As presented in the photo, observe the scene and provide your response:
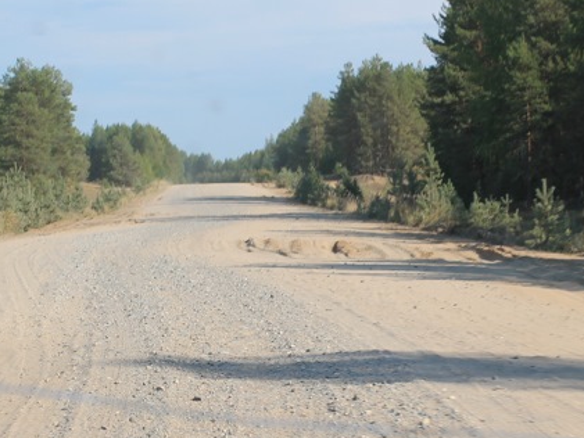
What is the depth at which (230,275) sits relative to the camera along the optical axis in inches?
832

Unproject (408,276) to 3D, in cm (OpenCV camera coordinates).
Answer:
(231, 114, 2007)

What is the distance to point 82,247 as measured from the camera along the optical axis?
30.1m

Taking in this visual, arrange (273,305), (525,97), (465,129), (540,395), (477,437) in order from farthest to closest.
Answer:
(465,129), (525,97), (273,305), (540,395), (477,437)

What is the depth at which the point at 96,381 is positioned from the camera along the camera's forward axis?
10350 millimetres

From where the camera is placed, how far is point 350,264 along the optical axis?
23.5 metres

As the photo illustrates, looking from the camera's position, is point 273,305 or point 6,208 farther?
point 6,208

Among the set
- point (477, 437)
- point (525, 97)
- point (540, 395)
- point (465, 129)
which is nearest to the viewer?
point (477, 437)

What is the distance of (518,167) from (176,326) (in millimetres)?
32522

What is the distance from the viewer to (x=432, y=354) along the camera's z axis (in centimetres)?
1129

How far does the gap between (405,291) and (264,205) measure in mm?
48740

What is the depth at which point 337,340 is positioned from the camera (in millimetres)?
12399

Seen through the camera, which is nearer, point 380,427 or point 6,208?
point 380,427

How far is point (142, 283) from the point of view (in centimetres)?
1964

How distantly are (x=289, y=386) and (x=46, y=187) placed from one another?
166 feet

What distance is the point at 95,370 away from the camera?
10.9 metres

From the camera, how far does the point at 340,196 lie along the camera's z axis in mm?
60241

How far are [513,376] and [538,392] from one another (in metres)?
0.80

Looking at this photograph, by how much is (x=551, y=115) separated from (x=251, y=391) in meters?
34.7

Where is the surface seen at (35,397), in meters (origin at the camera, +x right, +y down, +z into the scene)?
(-2.43, 1.69, 9.73)

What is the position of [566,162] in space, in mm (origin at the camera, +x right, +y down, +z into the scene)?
(12411, -2533, 45727)

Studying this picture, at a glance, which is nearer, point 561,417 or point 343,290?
point 561,417

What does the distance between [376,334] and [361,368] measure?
2.26 meters
